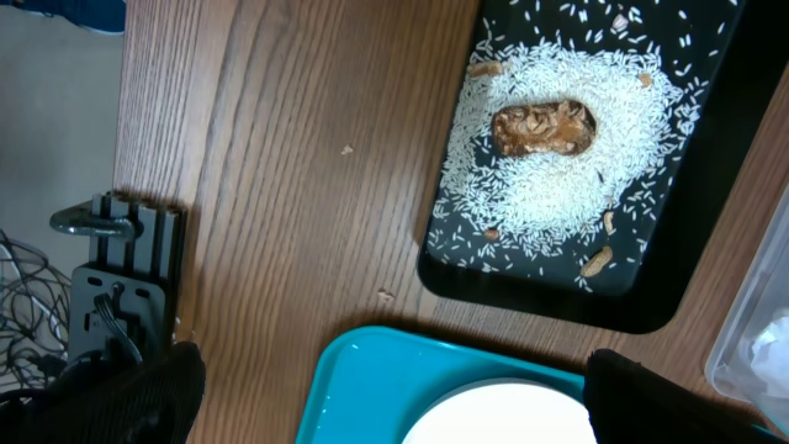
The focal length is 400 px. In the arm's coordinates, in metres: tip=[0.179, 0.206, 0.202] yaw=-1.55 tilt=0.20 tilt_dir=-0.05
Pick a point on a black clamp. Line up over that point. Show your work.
Black clamp: pixel (117, 278)
Spot straight below the gripper: (390, 195)
Error right in the picture ≈ -0.199 m
Error up in the picture ≈ -0.060 m
Picture right, in the arm's axes = (cos(yaw), sin(yaw)) = (cos(-1.55), sin(-1.55)) = (0.021, -1.000)
Picture up, in the arm's axes = (-sin(yaw), cos(yaw)) = (1.000, 0.021)
Move = error right × picture right + error up × picture up = -0.199 × (0.021, -1.000) + (-0.060) × (1.000, 0.021) = (-0.064, 0.198) m
Goal = tip + move = (0.179, 0.206) + (-0.064, 0.198) = (0.115, 0.404) m
Length of the move = √((-0.064)² + 0.198²) = 0.208 m
Lined up before moving (within 0.02 m)? 0.208 ≥ 0.02, so no
